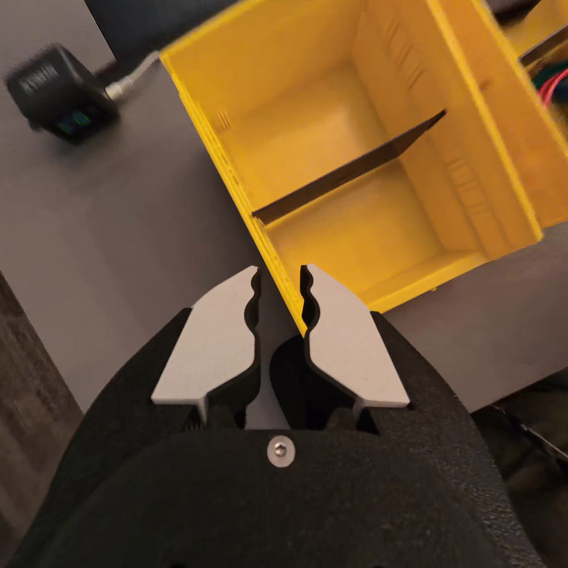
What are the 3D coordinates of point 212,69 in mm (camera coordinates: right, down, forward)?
(-67, -201, 223)

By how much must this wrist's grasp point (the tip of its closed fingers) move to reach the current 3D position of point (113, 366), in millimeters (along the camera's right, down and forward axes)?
(-226, 119, 173)

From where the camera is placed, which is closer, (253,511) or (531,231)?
(253,511)

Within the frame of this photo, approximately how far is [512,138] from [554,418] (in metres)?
0.415

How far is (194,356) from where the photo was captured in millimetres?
74

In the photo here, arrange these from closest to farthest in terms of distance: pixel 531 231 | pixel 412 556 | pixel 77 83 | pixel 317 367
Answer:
1. pixel 412 556
2. pixel 317 367
3. pixel 531 231
4. pixel 77 83

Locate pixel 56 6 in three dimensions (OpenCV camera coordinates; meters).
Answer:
(-0.281, -0.342, 0.294)

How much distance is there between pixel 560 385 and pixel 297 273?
525mm

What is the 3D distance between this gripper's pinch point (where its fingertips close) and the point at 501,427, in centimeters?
47.8

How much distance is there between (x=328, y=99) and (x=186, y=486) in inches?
14.50

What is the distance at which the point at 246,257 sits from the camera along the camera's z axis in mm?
305

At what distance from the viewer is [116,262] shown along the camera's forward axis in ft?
1.017

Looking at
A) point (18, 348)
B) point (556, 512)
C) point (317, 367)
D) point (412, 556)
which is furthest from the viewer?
point (18, 348)

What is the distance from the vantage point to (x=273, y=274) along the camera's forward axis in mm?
204

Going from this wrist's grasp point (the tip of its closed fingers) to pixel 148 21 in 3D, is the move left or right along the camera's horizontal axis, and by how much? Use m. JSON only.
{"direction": "left", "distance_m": 0.165}

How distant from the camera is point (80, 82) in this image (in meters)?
0.243

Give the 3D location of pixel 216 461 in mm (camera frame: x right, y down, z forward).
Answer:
(-13, 35, 48)

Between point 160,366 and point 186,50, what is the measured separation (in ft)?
0.845

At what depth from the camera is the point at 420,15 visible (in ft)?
0.643

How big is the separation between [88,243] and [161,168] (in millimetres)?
136

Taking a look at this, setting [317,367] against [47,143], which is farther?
[47,143]

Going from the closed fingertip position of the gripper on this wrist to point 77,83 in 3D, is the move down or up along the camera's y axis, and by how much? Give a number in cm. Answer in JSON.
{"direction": "up", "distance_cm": 19.6}

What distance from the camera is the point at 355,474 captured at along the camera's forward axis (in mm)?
46

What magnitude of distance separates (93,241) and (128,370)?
324mm

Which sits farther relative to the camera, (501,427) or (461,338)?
(501,427)

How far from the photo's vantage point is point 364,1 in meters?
0.232

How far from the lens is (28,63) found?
24.0 centimetres
